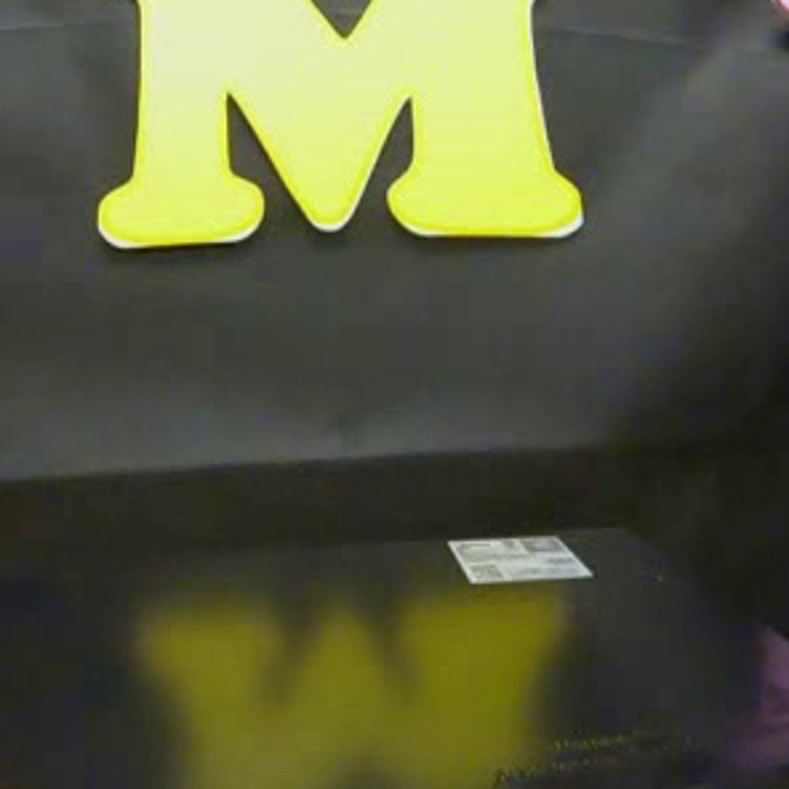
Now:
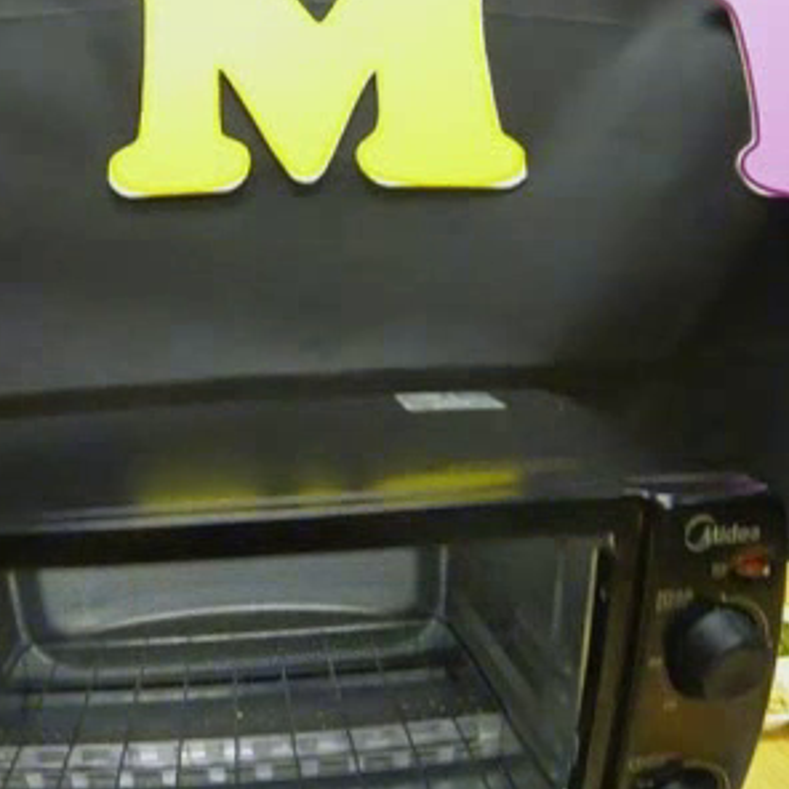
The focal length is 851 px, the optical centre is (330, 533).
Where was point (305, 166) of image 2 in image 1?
[327, 210]
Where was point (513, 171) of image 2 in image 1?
[566, 218]
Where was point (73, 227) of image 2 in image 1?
[59, 282]
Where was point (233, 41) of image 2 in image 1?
[243, 59]
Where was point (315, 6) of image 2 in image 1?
[339, 19]
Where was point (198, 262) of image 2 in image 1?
[204, 324]
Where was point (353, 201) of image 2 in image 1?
[382, 252]
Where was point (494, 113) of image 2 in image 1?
[545, 147]
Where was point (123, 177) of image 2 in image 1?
[116, 222]
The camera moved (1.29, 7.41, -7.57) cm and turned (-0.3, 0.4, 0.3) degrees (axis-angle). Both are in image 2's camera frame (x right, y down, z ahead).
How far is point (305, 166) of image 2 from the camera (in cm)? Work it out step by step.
Match in image 1: (327, 210)
Lens distortion: too large to triangulate
Depth by eye ≈ 57.5 cm
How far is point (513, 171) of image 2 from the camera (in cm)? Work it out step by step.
Match in image 1: (566, 218)
Lens distortion: too large to triangulate
Depth by eye ≈ 59.5 cm
